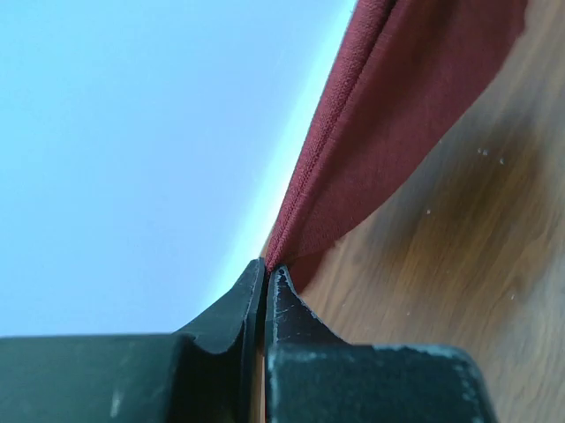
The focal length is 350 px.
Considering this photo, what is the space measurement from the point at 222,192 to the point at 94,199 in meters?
0.165

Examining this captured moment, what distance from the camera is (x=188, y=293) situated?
19.20 inches

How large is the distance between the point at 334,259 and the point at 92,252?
28.1 centimetres

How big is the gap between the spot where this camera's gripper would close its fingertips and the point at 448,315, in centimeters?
24.6

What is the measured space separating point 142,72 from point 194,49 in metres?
0.071

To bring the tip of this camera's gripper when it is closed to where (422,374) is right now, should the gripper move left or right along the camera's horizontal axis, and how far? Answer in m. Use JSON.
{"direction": "right", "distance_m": 0.021}

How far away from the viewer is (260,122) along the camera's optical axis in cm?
49.6

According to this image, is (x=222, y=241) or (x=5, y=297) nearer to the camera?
(x=5, y=297)

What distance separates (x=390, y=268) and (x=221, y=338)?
0.329 m

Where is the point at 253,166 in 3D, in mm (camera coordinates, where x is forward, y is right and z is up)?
(509, -51, 71)

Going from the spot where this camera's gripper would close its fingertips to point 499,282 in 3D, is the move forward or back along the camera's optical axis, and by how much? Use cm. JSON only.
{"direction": "forward", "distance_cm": 15.7}

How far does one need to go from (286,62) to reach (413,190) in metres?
0.267

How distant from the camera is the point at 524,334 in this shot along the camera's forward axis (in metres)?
0.281

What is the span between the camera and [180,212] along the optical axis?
0.448 m

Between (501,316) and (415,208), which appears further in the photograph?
(415,208)

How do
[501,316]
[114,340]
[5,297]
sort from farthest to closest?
[5,297], [501,316], [114,340]

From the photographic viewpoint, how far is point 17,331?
1.168 ft

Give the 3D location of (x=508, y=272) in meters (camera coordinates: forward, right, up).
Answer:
(0.303, 0.196, -0.052)

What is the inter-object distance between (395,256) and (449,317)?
0.083 m

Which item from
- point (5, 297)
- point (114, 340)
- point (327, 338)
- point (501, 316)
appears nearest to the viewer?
point (114, 340)

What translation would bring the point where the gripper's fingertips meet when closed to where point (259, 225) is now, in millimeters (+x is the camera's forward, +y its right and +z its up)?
(388, -37, 8)

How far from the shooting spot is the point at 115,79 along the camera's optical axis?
357mm

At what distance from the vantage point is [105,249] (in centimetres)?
39.5

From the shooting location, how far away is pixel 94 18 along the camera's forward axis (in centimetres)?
33.0

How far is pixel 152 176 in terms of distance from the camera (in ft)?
1.345

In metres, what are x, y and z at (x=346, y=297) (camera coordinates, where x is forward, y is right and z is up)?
(0.396, 0.067, -0.096)

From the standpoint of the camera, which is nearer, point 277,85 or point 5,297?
point 5,297
